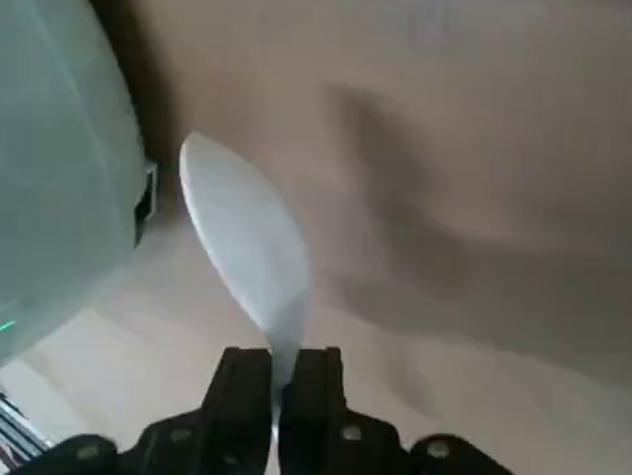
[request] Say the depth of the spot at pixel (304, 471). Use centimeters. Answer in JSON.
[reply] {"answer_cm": 11.9}
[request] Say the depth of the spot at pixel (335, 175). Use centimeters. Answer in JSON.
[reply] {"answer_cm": 17.1}
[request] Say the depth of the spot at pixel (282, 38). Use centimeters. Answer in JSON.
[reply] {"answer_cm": 15.1}
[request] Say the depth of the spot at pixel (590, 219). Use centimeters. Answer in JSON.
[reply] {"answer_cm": 13.1}
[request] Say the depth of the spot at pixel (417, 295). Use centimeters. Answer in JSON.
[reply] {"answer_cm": 18.4}
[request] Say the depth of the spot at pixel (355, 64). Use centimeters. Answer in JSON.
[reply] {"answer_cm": 14.2}
